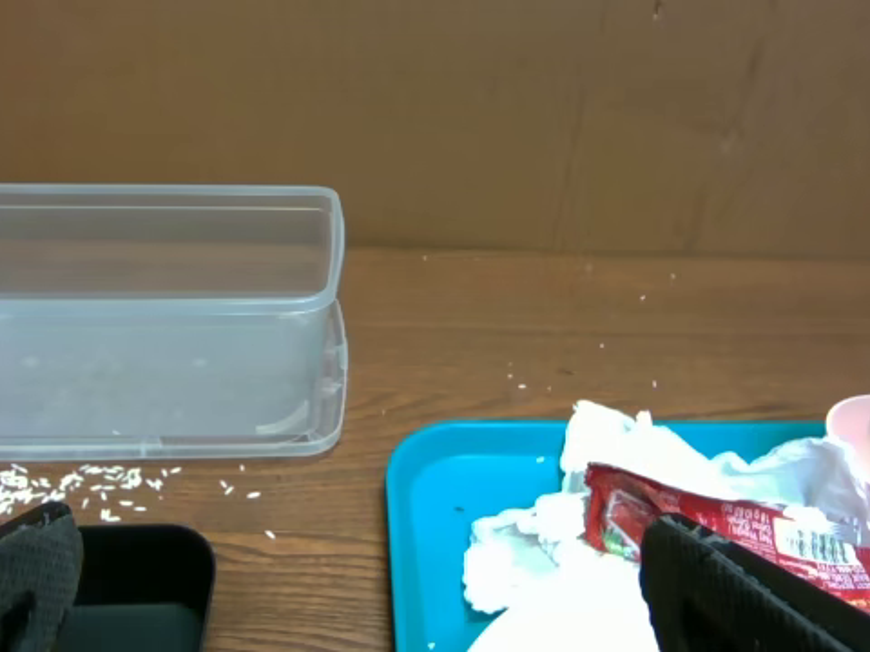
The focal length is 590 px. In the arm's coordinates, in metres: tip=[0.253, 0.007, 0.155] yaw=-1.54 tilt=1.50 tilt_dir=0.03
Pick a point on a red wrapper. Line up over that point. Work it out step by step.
Red wrapper: pixel (852, 571)
Where the gripper would land: below the picture
Gap right in the picture ≈ 0.222 m
Gap up in the picture ≈ 0.105 m
Picture right, in the arm's axes = (cos(yaw), sin(yaw)) = (cos(-1.54), sin(-1.54)) = (0.031, -1.000)
Picture up, in the arm's axes = (-sin(yaw), cos(yaw)) = (1.000, 0.031)
Move = gap right · picture right + gap up · picture up = 0.222 · (0.031, -1.000) + 0.105 · (1.000, 0.031) = (0.112, -0.219) m
New position = tip + move = (0.253, 0.007) + (0.112, -0.219) = (0.365, -0.212) m
Distance to move = √(0.112² + (-0.219)²) = 0.246 m
Lined up before the move (within 0.02 m)? 0.246 ≥ 0.02, so no
